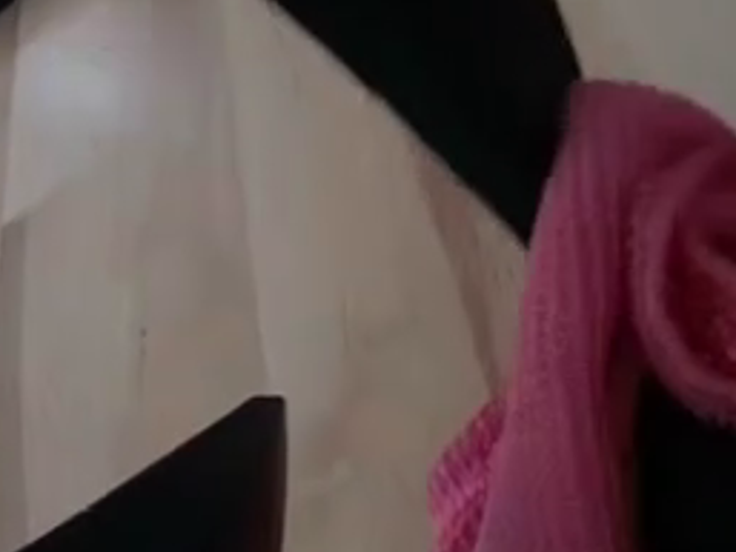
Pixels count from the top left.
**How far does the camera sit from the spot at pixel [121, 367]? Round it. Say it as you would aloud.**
Twenty-one centimetres

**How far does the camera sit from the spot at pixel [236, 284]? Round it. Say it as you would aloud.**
Twenty centimetres

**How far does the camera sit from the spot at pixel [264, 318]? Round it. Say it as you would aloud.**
Nineteen centimetres

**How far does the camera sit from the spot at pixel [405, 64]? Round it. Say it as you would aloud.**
Ten centimetres

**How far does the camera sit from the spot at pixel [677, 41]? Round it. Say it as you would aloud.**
Sixteen centimetres

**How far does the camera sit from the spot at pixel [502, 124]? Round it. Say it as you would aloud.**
Ten centimetres

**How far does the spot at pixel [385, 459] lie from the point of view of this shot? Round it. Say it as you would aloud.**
Sixteen centimetres

